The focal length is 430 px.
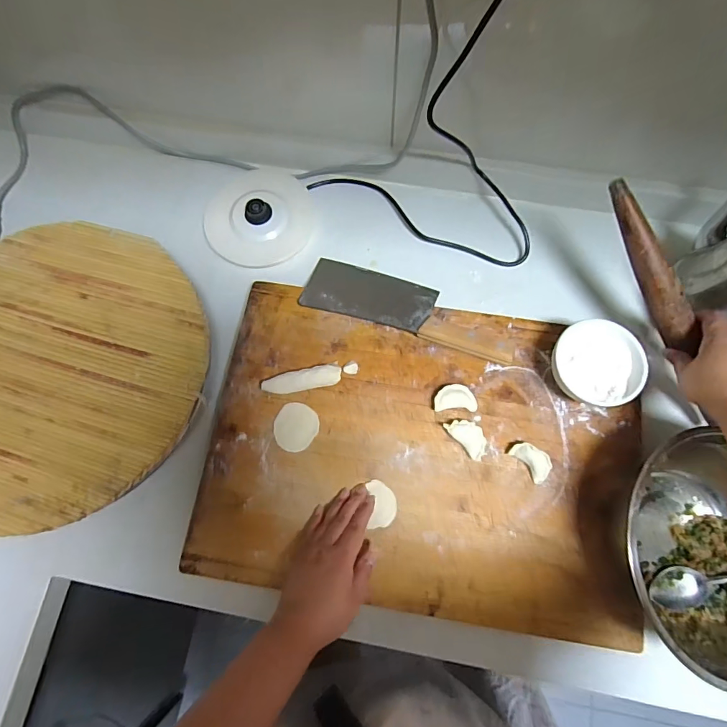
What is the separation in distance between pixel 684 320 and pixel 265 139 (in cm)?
58.7

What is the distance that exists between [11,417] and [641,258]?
66.9cm

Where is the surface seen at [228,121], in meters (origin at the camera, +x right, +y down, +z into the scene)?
(-0.199, -0.356, 0.627)

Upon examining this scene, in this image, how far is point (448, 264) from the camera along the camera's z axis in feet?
1.914

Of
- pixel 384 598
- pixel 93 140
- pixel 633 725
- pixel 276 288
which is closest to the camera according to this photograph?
pixel 384 598

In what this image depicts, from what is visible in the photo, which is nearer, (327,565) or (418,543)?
(327,565)

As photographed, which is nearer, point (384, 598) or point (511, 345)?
point (384, 598)

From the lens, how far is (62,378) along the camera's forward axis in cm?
44.2

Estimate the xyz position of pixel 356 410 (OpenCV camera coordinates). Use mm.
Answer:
(-8, 57, 512)

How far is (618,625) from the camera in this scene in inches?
17.74

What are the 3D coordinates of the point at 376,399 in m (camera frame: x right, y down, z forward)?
(0.015, 0.043, 0.516)

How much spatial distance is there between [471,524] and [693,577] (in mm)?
236

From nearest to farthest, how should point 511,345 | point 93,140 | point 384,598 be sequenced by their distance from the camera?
point 384,598
point 511,345
point 93,140

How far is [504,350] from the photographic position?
1.664 feet

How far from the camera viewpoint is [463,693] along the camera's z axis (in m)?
0.512

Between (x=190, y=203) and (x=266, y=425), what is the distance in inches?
13.06

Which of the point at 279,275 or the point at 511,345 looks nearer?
the point at 511,345

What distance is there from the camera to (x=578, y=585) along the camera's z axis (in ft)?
1.513

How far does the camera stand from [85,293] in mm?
469

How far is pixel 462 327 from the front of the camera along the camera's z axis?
53.0 centimetres

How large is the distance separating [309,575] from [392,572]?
0.103 meters

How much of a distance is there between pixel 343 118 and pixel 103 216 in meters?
0.360

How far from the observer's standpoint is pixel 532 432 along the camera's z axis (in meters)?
0.502
